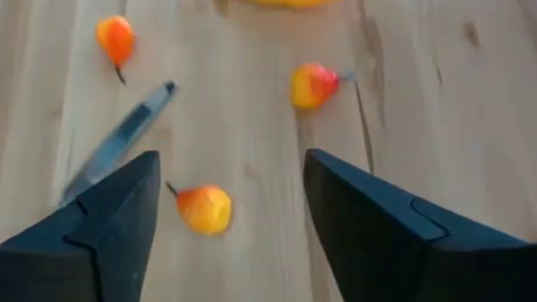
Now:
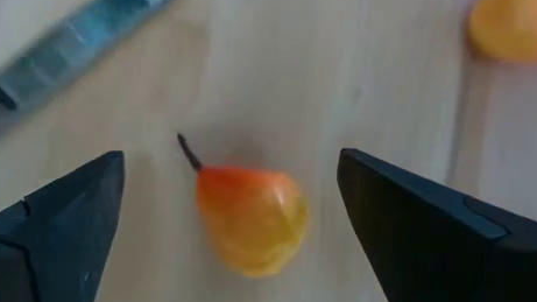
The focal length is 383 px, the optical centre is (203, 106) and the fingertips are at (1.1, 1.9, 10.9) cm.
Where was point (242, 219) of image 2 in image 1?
[196, 209]
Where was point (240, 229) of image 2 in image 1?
[196, 214]
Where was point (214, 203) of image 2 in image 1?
[184, 206]
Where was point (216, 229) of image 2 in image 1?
[186, 217]
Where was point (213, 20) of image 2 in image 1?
[173, 122]
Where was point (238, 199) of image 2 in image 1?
[194, 202]
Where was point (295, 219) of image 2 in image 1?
[220, 206]
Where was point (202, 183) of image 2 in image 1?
[178, 199]
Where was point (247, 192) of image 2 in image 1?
[198, 198]
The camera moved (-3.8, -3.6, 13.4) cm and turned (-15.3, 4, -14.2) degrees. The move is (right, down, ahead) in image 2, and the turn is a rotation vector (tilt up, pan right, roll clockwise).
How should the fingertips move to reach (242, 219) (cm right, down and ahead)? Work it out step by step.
In image 1: (196, 209)
Lens distortion: small
Corrected for the turn = (196, 209) rotated by (15.3, -4, 14.2) degrees = (158, 98)
Disparity in y = 98 - 219 = -121 px
Pixels from centre = 98 - 106 = -8 px
Depth = (focal length * move down - pixels from centre * move ahead) / disparity = (383 * (-3.6) - (-8) * 13.4) / (-121) = (-1378.8 - (-107.2)) / (-121) = -1271.6 / (-121) = 10.5 cm
Right of the camera = (x - centre x) * depth / focal length = (242 - 203) * 10.5 / 383 = 1.1 cm
Down from the camera = (y - centre y) * depth / focal length = (219 - 106) * 10.5 / 383 = 3.1 cm
From the fingertips = (right, down, depth) - fingertips = (1.1, 3.1, 10.5) - (1.1, 1.9, 10.9) = (0.0, 1.2, -0.4) cm
Would the fingertips close on that exact spot? maybe
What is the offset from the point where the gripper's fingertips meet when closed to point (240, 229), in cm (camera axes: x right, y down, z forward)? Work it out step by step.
In image 1: (196, 214)
Lens distortion: small
Corrected for the turn = (196, 214) rotated by (15.3, -4, 14.2) degrees = (157, 102)
Disparity in y = 102 - 229 = -127 px
Pixels from centre = 102 - 106 = -4 px
Depth = (focal length * move down - pixels from centre * move ahead) / disparity = (383 * (-3.6) - (-4) * 13.4) / (-127) = (-1378.8 - (-53.6)) / (-127) = -1325.2 / (-127) = 10.4 cm
Right of the camera = (x - centre x) * depth / focal length = (240 - 203) * 10.4 / 383 = 1.0 cm
Down from the camera = (y - centre y) * depth / focal length = (229 - 106) * 10.4 / 383 = 3.3 cm
From the fingertips = (right, down, depth) - fingertips = (1.0, 3.3, 10.4) - (1.1, 1.9, 10.9) = (-0.1, 1.4, -0.5) cm
Would the fingertips close on that exact spot? maybe
